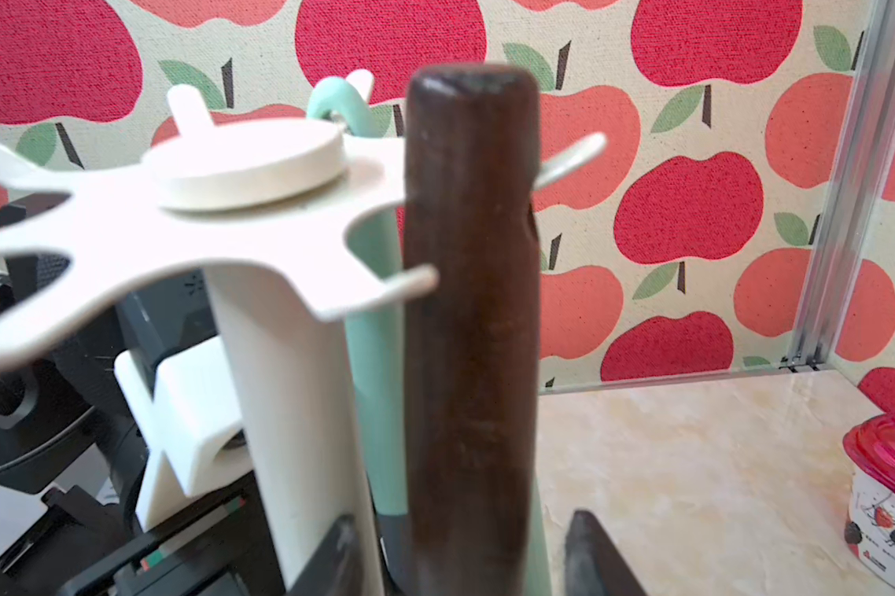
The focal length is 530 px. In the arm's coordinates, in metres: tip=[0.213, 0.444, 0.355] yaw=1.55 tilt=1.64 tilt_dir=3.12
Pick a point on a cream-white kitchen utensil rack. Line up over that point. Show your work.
Cream-white kitchen utensil rack: at (239, 171)
Spot straight below the gripper: (460, 544)
Offset right in the image ≈ -0.027 m
Offset up in the image ≈ -0.006 m, after correcting for the viewing angle (in raw pixels, the point is above the landing spot)
Image right, in the arm's axes = (cos(yaw), sin(yaw)) = (cos(1.55), sin(1.55)) = (0.021, 1.000)
Image up, in the arm's axes = (-sin(yaw), cos(yaw)) = (-1.000, 0.021)
Move = offset right * image right + offset up * image up = -0.027 * (0.021, 1.000) + (-0.006) * (-1.000, 0.021) = (0.005, -0.027) m
New position = tip + move = (0.213, 0.444) + (0.005, -0.027) = (0.218, 0.417) m
Distance to move = sqrt(0.005^2 + (-0.027)^2) = 0.027 m
Already lined up (within 0.02 m)? 0.027 >= 0.02, so no
